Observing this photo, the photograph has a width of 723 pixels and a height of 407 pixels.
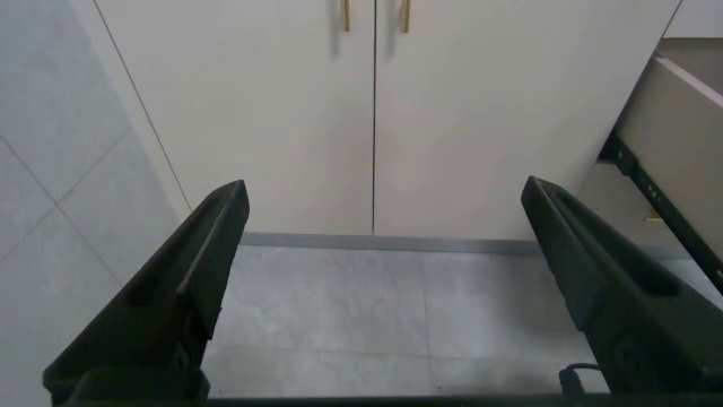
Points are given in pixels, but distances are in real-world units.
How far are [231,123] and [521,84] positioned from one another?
20.28 inches

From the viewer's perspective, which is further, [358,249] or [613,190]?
[358,249]

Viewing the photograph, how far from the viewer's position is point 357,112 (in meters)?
0.654

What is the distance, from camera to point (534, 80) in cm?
58.9

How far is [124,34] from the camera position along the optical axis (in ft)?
1.889

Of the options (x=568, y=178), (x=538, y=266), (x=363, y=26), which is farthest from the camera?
(x=538, y=266)

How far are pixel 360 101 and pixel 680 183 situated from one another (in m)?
0.501

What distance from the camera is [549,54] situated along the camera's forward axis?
21.98 inches

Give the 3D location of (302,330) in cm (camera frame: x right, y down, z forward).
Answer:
(-13.3, 28.1, 83.9)

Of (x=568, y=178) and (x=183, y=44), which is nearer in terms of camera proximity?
(x=183, y=44)

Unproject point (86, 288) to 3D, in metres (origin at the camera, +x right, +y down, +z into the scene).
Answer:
(-0.449, 0.132, 0.593)

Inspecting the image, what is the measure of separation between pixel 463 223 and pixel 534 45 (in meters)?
0.403

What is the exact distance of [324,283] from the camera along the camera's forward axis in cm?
93.8

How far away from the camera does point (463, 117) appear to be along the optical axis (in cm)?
64.6

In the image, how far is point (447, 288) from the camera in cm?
91.5

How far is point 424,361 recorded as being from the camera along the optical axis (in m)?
0.779

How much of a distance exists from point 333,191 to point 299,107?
0.680 ft

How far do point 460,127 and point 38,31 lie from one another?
0.651 metres

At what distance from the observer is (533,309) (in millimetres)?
863

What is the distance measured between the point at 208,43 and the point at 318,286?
1.951ft

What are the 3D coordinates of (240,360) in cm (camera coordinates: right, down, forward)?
(-26.0, 32.9, 78.8)

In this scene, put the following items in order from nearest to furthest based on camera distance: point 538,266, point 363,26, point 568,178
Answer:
point 363,26 < point 568,178 < point 538,266

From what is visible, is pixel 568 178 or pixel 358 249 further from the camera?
pixel 358 249
